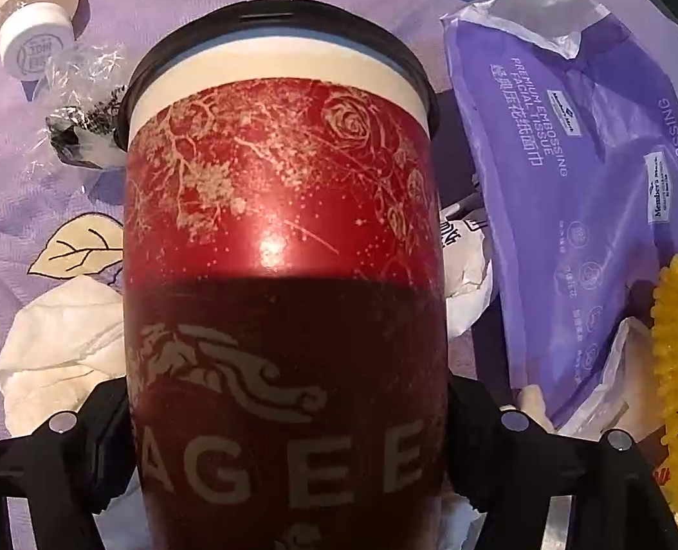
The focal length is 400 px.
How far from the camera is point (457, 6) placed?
15.8 cm

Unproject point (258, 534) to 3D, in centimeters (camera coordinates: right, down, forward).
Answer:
(-1.4, 5.2, 6.6)

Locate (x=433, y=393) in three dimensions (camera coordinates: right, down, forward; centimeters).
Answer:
(2.2, 2.8, 8.9)

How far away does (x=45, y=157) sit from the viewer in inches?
4.98

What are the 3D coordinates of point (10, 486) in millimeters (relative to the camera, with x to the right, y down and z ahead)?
(-74, 53, 59)

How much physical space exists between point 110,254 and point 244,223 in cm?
8.1

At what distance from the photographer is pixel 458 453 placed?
0.291 ft

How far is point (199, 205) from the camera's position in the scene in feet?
0.248

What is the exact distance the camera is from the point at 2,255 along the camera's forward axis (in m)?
0.121

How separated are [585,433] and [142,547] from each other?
6.79 inches

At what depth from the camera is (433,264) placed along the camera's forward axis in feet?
0.311

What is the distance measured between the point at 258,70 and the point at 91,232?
9.4 centimetres

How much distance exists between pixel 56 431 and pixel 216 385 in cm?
4.8

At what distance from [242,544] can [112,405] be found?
5.1 centimetres

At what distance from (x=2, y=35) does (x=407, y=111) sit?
0.185m

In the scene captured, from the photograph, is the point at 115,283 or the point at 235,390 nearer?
the point at 235,390

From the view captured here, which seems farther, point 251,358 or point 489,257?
point 489,257

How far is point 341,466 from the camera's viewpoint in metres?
0.072

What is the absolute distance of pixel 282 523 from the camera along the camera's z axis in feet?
0.218

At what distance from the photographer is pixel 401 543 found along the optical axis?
0.075m

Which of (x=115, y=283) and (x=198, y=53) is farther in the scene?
(x=115, y=283)
